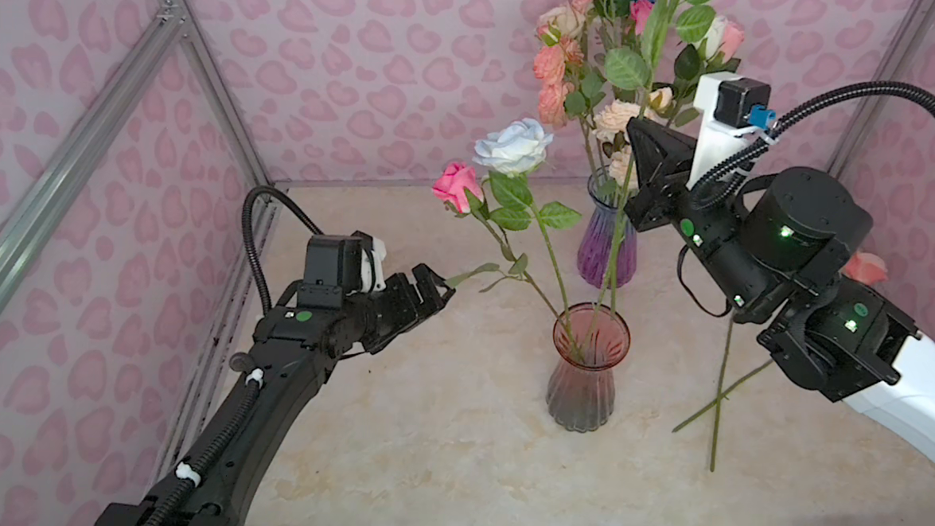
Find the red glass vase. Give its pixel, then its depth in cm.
(590, 340), 81.5 cm
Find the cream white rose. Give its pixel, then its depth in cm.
(570, 24), 85.5 cm
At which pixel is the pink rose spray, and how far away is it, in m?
(563, 85), 0.839 m
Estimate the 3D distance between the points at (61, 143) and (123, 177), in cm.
12.8
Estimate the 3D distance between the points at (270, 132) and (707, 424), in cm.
95.6
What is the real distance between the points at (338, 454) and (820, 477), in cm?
70.2
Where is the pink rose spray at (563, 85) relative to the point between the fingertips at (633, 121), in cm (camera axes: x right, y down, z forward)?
-4.5, -10.2, 27.4
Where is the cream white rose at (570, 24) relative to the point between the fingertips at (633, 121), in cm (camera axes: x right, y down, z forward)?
-3.5, -19.4, 29.0
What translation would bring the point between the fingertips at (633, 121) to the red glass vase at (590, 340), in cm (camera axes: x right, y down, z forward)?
-1.1, 25.3, 25.0
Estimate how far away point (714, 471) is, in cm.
84.5
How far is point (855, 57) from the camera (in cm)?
105.4
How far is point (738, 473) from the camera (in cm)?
85.7
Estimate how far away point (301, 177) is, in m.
1.267
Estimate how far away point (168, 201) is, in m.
0.960
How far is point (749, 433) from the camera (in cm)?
89.6
